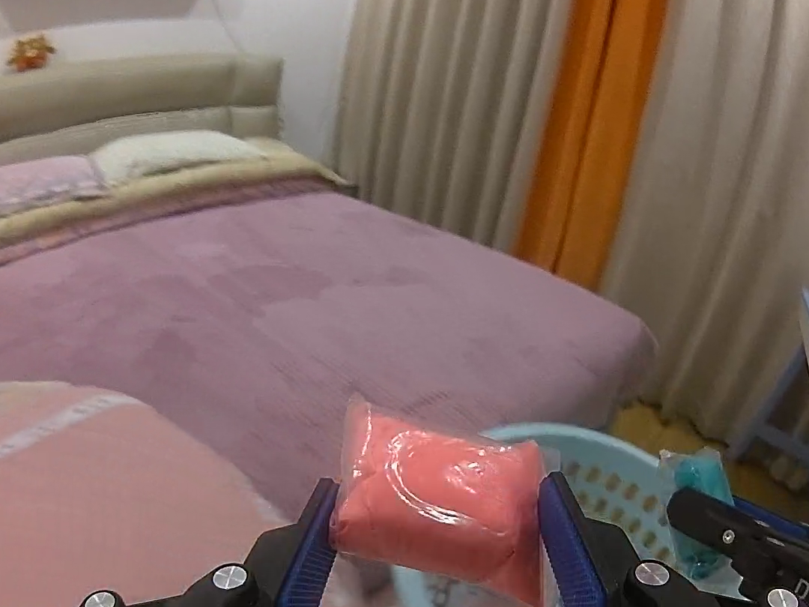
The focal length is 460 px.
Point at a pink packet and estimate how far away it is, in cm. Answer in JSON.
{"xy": [425, 500], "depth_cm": 11.2}
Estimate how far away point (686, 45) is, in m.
1.144
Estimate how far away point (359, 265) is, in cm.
108.1
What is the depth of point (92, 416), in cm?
25.1
